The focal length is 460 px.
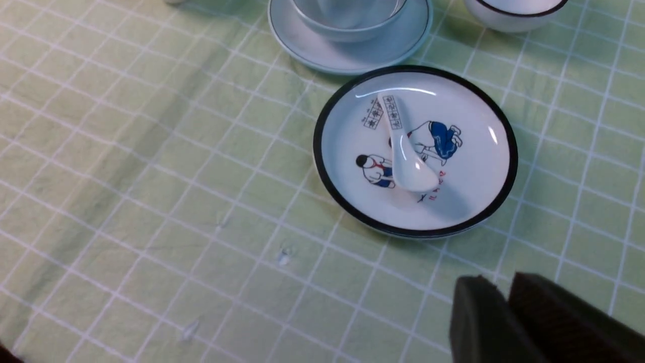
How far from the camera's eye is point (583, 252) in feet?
1.32

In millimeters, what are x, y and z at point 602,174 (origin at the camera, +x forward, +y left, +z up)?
(434, -257, 15)

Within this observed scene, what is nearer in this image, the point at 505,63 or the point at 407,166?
the point at 407,166

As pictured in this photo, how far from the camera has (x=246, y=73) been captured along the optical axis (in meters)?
0.49

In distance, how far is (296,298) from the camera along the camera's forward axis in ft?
1.27

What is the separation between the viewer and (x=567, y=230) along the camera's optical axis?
1.346ft

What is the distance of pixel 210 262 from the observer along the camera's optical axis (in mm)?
401

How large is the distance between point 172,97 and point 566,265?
412 mm

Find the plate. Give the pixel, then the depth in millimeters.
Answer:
(352, 57), 488 millimeters

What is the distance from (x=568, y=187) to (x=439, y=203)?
4.87 inches

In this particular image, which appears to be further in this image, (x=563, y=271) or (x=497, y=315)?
(x=563, y=271)

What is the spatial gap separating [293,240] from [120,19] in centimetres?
34.3

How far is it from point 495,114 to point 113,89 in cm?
39.3

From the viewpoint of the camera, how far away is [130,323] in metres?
0.38

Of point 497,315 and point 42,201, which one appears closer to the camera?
point 497,315

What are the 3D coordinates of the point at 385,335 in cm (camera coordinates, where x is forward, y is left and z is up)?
(37.2, -4.5, -11.8)

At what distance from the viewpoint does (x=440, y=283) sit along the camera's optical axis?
0.39 m

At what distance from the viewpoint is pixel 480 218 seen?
393 mm
